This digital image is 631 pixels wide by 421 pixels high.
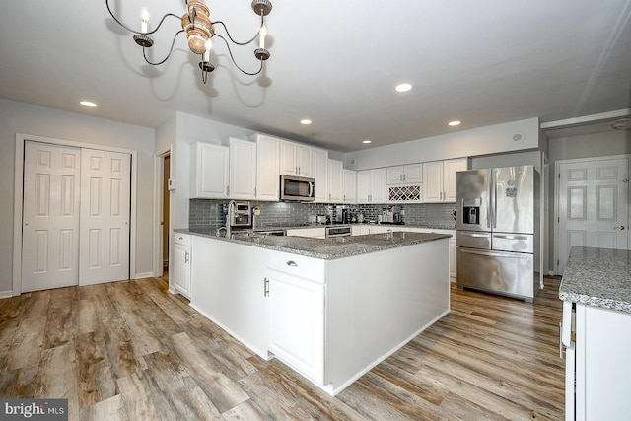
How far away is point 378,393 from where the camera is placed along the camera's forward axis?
1.76 m

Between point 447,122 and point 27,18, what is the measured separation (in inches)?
174

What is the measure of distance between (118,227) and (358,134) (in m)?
4.12

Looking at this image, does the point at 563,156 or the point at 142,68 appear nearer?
the point at 142,68

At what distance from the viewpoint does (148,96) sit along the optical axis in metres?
3.18

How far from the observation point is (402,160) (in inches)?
206

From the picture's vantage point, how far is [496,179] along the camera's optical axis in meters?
3.78

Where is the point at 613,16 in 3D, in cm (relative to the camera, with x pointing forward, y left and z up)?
(179, -192, 125)

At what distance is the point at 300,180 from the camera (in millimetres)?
4816

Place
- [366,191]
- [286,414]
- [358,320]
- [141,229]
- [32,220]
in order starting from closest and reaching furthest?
1. [286,414]
2. [358,320]
3. [32,220]
4. [141,229]
5. [366,191]

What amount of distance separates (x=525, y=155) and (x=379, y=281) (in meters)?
3.87

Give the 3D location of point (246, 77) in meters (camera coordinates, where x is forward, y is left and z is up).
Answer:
(2.72, 0.67, 1.31)

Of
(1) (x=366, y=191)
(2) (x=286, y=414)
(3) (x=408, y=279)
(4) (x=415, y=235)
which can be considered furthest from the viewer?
(1) (x=366, y=191)

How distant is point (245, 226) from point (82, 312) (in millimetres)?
2020

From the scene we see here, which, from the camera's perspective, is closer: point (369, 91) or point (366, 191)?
point (369, 91)

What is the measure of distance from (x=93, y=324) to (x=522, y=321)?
14.2 feet

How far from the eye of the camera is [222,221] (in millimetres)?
4273

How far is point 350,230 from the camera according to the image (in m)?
5.55

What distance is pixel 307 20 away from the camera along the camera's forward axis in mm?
1874

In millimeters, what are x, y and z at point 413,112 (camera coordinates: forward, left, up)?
(3625, -1284, 1278)

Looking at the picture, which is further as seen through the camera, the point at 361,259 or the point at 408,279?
the point at 408,279

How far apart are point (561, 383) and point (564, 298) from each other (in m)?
1.47

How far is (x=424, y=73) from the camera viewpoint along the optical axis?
259 centimetres
